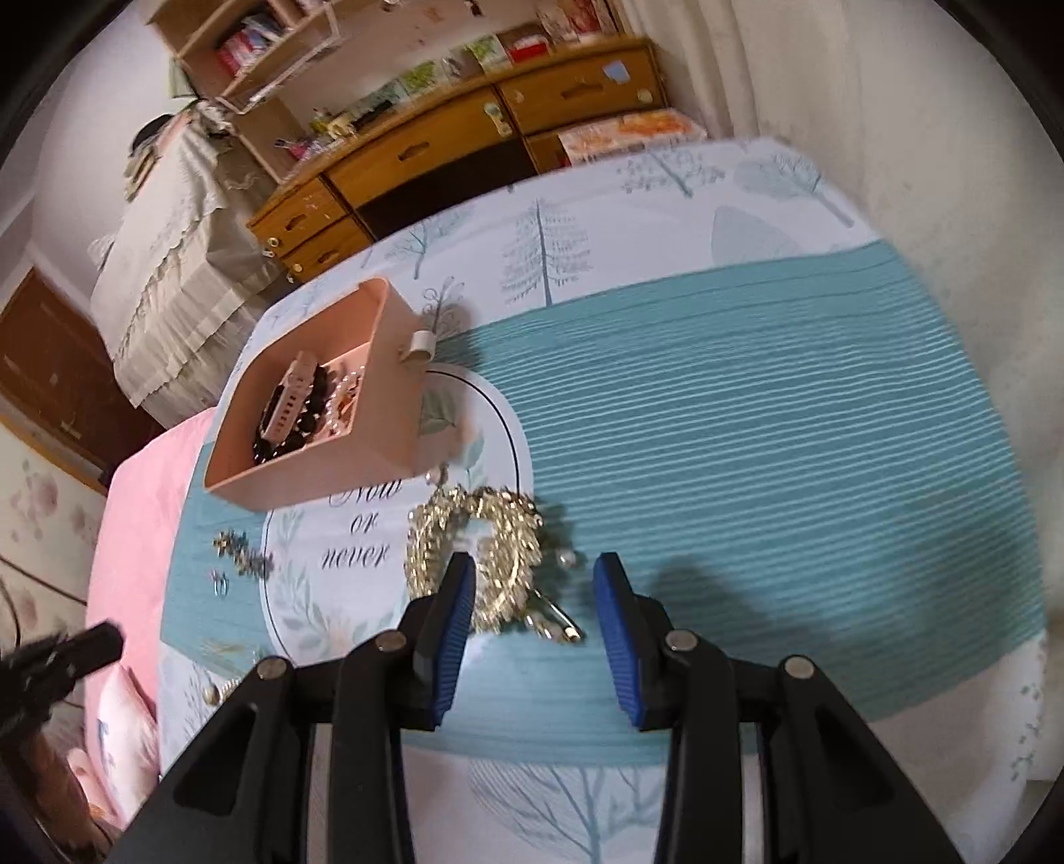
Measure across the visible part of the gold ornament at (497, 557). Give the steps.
Actual size ≈ 5.9 cm
Edges: (489, 631), (506, 489)
Size in the image = sqrt((506 - 489)^2 + (631 - 489)^2) = 143 px
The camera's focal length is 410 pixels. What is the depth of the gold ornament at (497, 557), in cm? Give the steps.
Distance = focal length * actual size / size in the image = 410 * 5.9 / 143 = 16.9 cm
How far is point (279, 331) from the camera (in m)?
0.40
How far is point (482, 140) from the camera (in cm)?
72.1
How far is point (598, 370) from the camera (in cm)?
19.4
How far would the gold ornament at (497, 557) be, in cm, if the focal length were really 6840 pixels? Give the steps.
Distance = focal length * actual size / size in the image = 6840 * 5.9 / 143 = 282.2 cm
